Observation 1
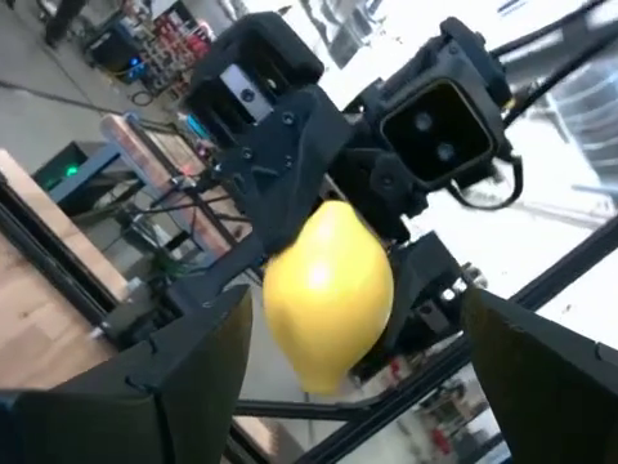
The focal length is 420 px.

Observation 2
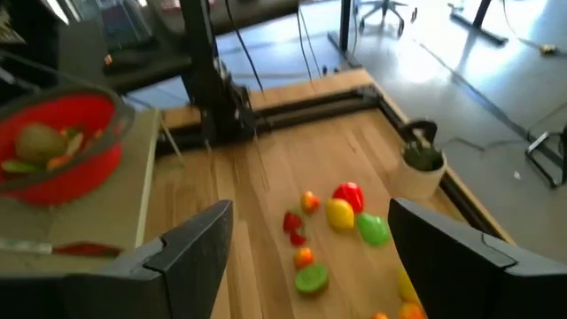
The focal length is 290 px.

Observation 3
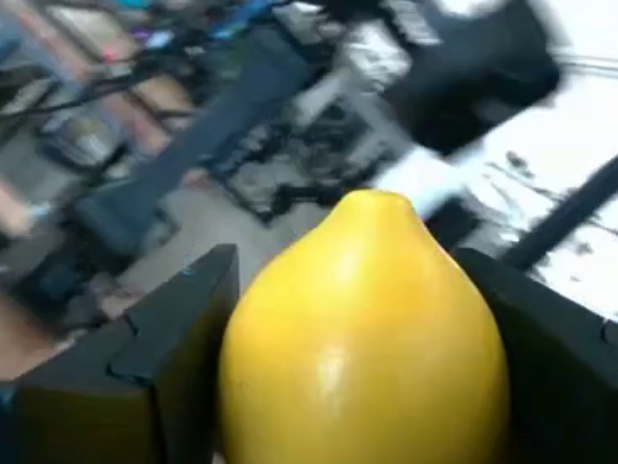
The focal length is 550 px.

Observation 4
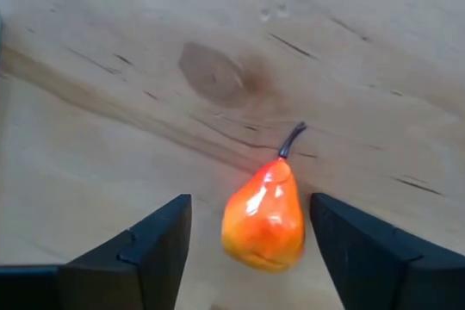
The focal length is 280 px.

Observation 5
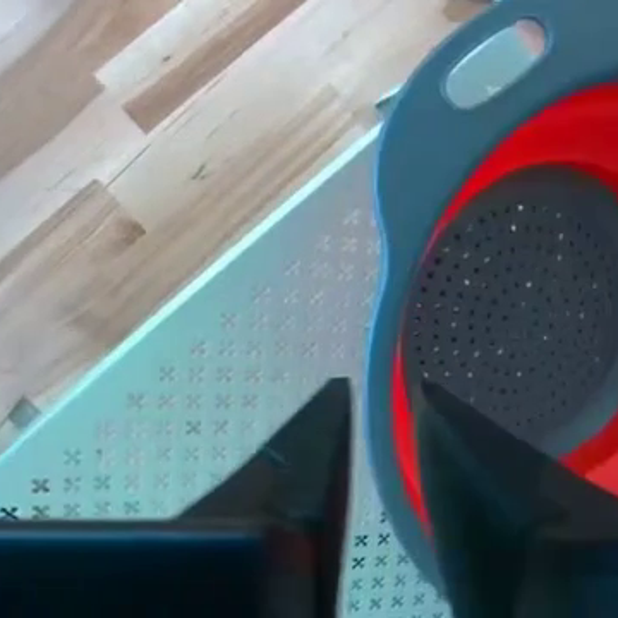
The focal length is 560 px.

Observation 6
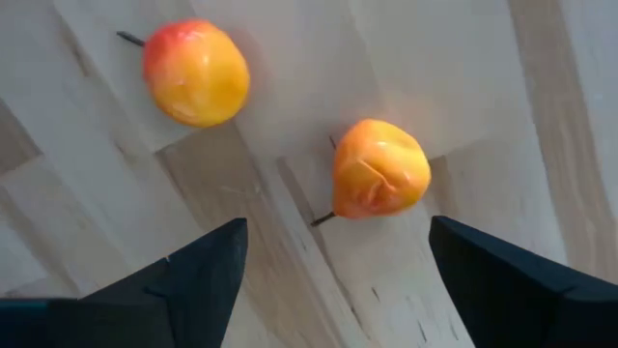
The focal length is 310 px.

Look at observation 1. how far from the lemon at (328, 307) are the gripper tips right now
2.0 cm
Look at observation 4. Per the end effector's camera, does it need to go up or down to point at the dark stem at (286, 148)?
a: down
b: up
b
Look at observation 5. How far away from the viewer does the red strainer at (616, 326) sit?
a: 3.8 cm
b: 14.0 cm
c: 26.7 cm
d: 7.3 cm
c
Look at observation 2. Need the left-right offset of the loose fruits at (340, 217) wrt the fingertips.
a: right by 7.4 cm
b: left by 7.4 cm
a
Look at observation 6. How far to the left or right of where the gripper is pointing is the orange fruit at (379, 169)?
right by 0.8 cm
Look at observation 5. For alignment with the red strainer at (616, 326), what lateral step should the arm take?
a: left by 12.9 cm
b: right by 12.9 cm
b
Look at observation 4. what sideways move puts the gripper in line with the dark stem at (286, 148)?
right by 1.1 cm
